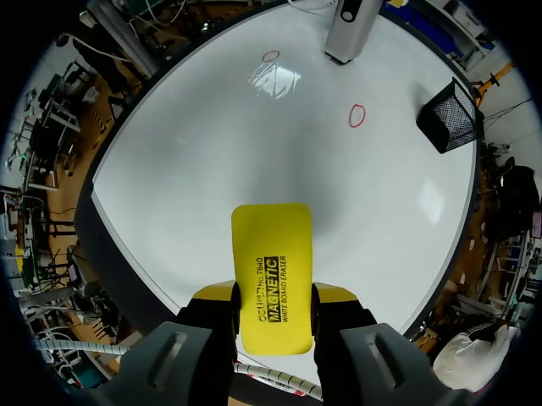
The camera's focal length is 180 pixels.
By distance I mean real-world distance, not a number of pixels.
**Question:** Compute the norm of the vector from the point at (x=244, y=106) to the point at (x=369, y=176).
**Answer:** 178 mm

**Question:** What depth does the camera see the point at (x=244, y=106) at?
**Answer:** 201 mm

**Question:** How far is the point at (x=219, y=155) from me, looking through this camera?
**Answer:** 197 mm

**Question:** i need the depth for the point at (x=333, y=78)
**Answer:** 202 mm

